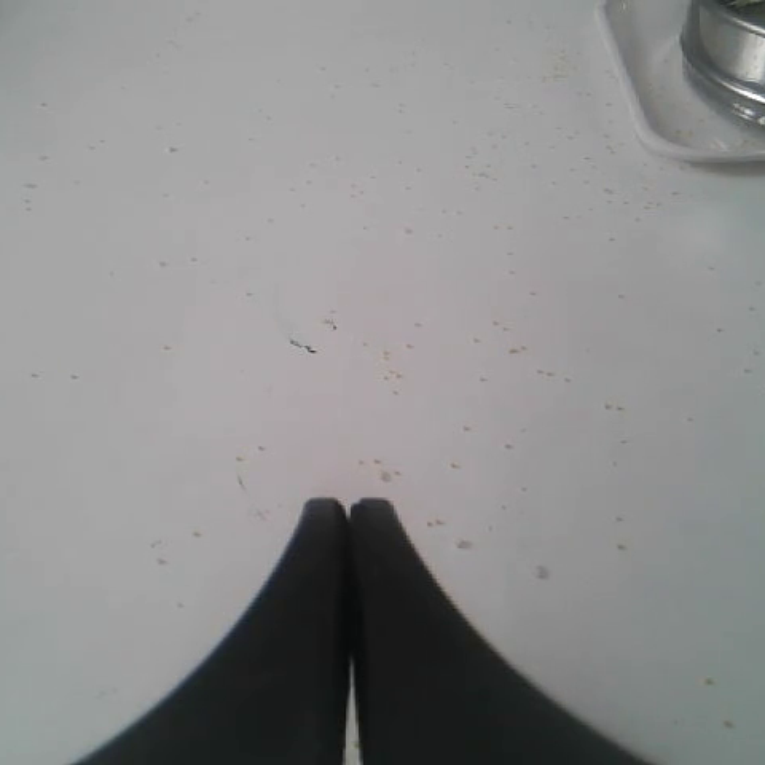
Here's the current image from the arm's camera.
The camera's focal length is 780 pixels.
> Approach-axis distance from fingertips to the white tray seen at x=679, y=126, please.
About 0.32m.
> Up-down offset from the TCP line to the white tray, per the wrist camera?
Up by 0.03m.
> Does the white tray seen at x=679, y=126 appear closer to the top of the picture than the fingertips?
Yes.
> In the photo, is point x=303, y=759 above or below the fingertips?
Below.
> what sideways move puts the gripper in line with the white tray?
Right by 0.18m.
